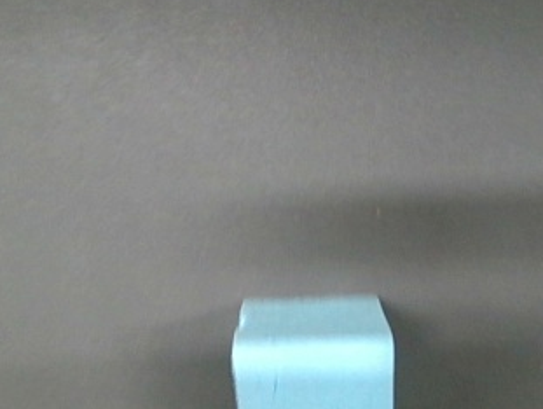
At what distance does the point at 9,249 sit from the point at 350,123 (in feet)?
0.502

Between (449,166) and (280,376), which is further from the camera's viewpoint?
(449,166)

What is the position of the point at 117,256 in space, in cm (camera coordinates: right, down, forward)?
(-6.5, 2.2, 28.9)

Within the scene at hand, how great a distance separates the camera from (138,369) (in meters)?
0.294

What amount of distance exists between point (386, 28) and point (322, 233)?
8.8cm

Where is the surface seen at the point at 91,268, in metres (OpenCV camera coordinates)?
(-0.076, 0.027, 0.290)

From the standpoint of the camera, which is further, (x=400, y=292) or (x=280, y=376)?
(x=400, y=292)

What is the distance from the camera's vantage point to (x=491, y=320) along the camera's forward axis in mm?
285

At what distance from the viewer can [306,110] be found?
279 millimetres

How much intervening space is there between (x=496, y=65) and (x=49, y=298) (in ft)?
0.692

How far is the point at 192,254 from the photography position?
0.943 feet

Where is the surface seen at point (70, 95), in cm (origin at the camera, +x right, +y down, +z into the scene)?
(-8.2, -4.5, 28.3)

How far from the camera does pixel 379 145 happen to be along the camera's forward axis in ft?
0.916

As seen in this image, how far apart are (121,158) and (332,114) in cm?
8.9

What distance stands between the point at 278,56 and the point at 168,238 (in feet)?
0.289

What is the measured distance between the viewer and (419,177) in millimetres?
280

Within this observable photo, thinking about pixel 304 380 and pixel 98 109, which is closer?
pixel 304 380

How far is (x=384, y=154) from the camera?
0.917 ft

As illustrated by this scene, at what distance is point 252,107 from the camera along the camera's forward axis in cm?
28.0

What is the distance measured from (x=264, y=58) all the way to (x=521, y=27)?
0.344 ft

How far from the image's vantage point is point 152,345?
0.292m
